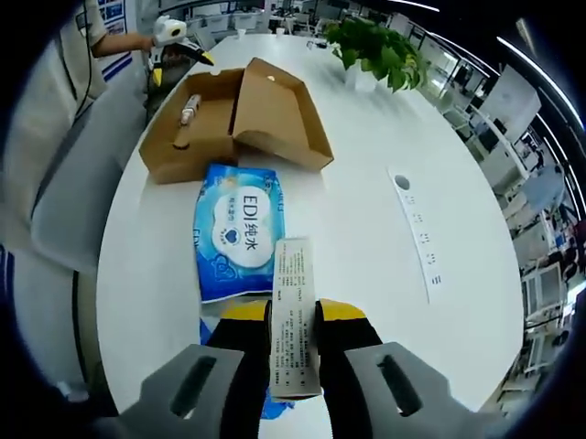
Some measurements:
Prompt: Where along the depth axis is pixel (292, 64), counting from the camera?
Options: 238 cm | 121 cm | 32 cm | 62 cm
Response: 62 cm

Prompt: What distance separates pixel (243, 279) from the camera?
Options: 11 cm | 6 cm | 20 cm
Response: 20 cm

Prompt: Check whether the distance from the camera to pixel (403, 69) exceeds 20 cm.
Options: Yes | No
Response: Yes

